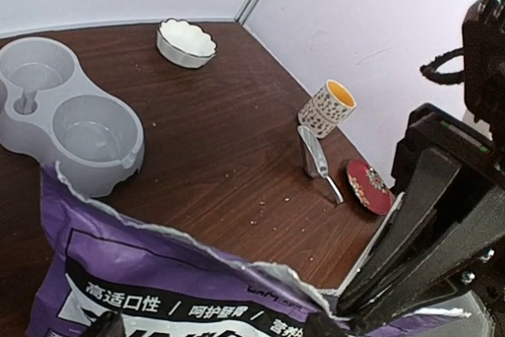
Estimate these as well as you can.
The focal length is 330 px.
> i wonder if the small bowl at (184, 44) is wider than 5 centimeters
yes
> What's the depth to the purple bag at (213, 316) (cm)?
15.3 centimeters
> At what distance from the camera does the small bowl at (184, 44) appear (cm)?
70.9 centimeters
